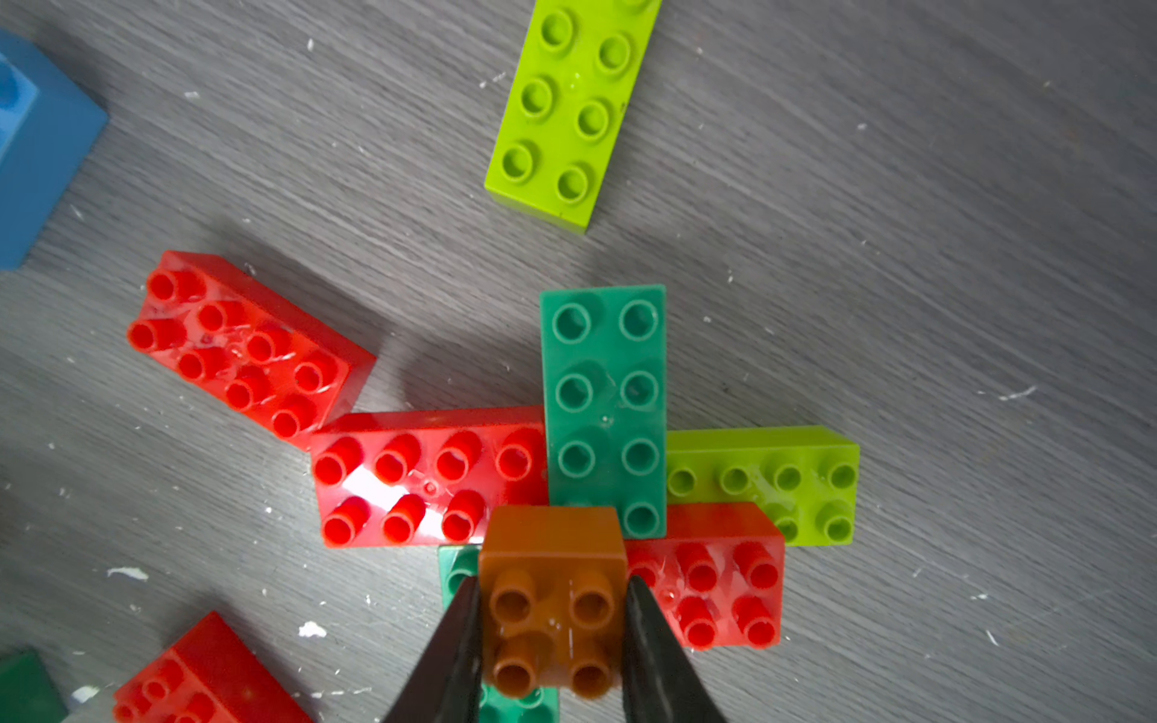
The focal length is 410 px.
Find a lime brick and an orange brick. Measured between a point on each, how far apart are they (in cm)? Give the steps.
Lime brick: pixel (584, 49), depth ≈ 10.8 cm
Orange brick: pixel (552, 561), depth ≈ 8.1 cm
Offset in the image plane ≈ 11.6 cm
Depth offset = 10.8 − 8.1 = 2.7 cm
Straight-line distance = √(offset in the image plane² + depth offset²) = √(11.6² + 2.7²) = 11.9 cm
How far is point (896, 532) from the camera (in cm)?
14.7
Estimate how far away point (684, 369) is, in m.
0.141
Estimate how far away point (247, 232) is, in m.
0.140
